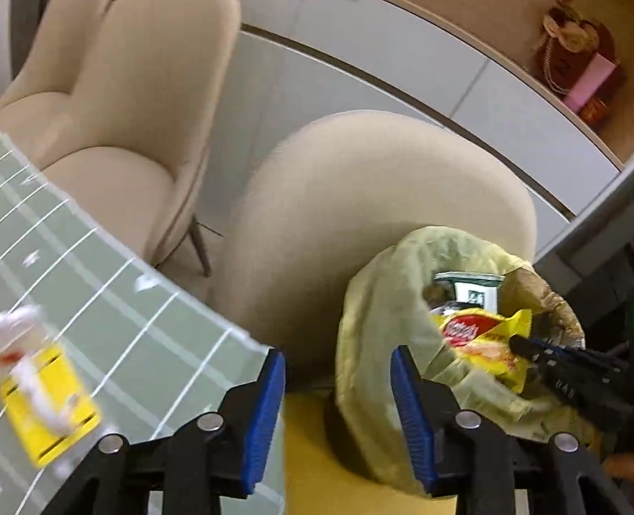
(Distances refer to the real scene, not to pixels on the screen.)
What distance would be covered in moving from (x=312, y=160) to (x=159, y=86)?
22.99 inches

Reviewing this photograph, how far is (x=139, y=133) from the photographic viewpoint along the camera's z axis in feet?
2.371

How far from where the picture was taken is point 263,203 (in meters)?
0.253

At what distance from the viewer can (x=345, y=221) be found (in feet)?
0.957

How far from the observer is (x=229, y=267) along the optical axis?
0.271m

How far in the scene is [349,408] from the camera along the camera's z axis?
249 millimetres

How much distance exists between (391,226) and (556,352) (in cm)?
19.6

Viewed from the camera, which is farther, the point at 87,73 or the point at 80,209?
the point at 87,73

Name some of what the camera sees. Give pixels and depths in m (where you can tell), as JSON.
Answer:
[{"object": "green grid-lined mat", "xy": [64, 256], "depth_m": 0.212}, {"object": "small yellow-and-white packet", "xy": [37, 394]}]

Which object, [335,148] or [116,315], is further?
[335,148]

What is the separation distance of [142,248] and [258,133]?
45.4 cm

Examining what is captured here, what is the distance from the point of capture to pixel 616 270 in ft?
3.893

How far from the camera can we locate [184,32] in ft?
1.791

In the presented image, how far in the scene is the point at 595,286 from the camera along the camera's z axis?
1.314 metres

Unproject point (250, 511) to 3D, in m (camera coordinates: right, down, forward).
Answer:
(-0.042, 0.151, 0.157)

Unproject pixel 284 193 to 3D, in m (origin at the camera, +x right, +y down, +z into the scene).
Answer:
(-0.025, -0.049, 0.254)

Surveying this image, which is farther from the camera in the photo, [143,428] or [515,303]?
[515,303]

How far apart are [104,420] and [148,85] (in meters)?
0.713
